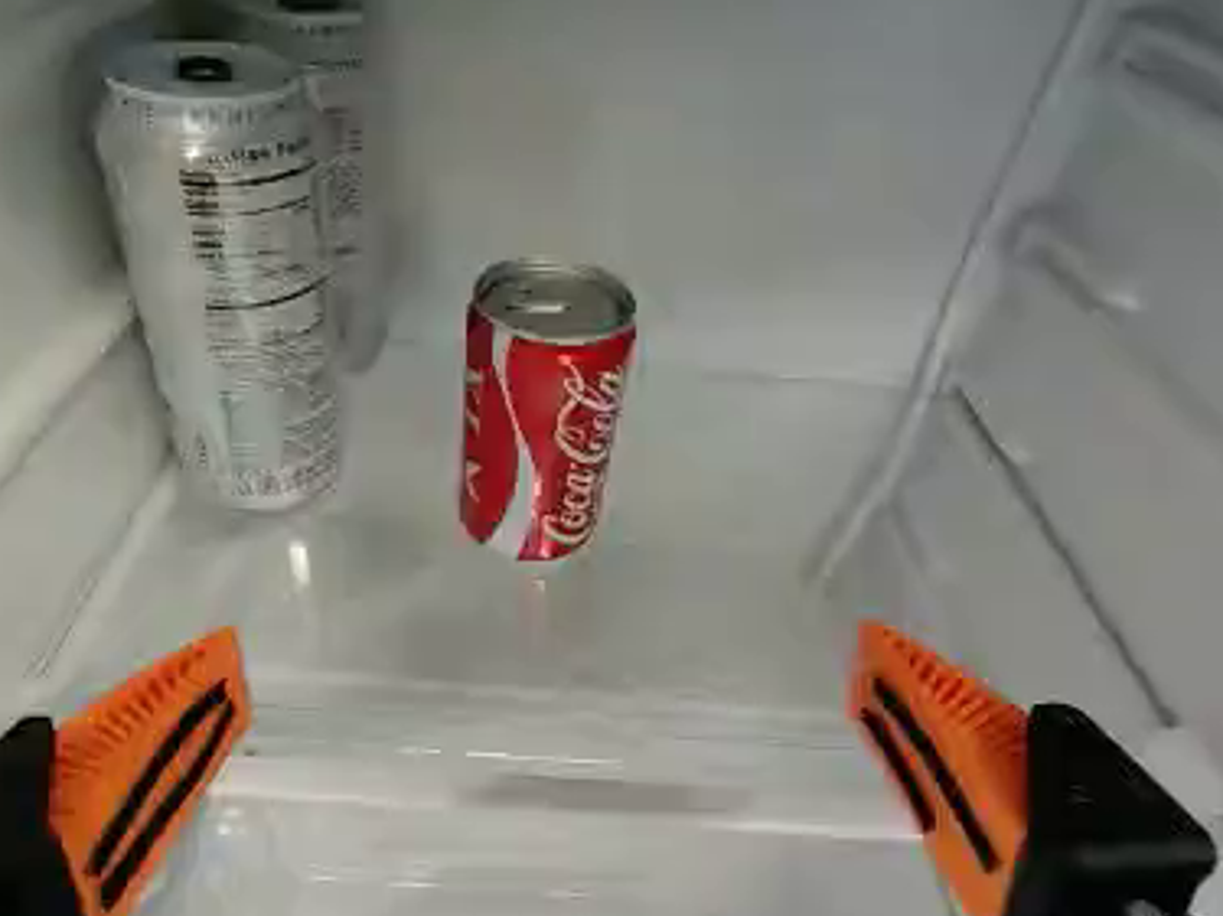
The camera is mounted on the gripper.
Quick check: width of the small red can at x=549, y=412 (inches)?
Around 2.1 in across.
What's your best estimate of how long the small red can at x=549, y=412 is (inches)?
I'd put the small red can at x=549, y=412 at 4.4 in.
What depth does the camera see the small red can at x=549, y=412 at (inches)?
It's 10.0 in away.
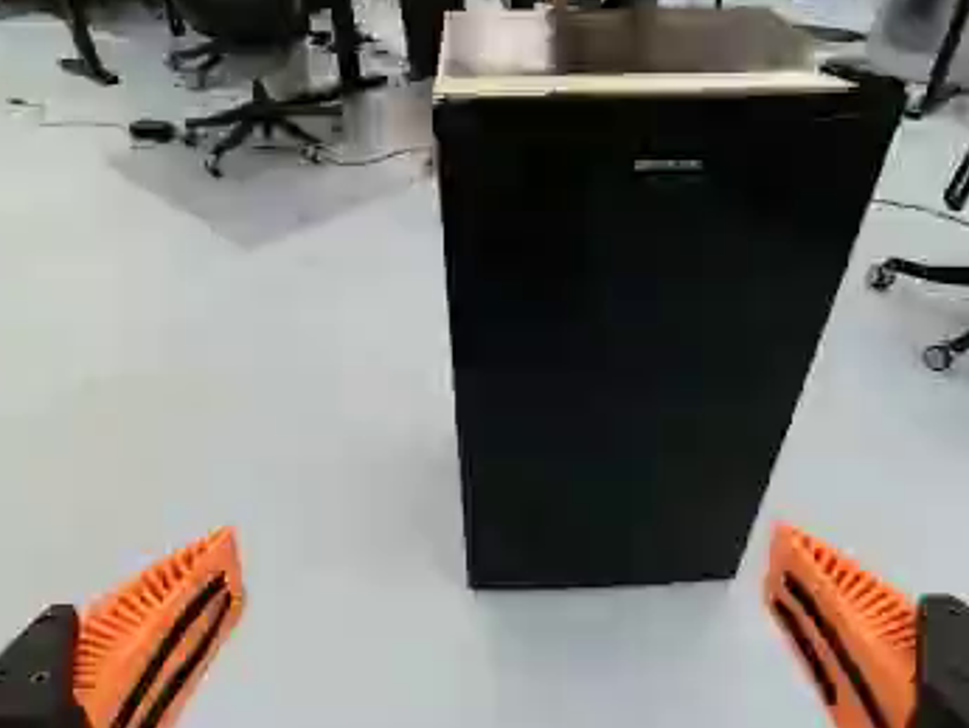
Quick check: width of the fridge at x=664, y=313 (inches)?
Around 17.6 in across.
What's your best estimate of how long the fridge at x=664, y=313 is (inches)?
I'd put the fridge at x=664, y=313 at 33.2 in.
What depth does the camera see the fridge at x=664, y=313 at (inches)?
It's 30.8 in away.
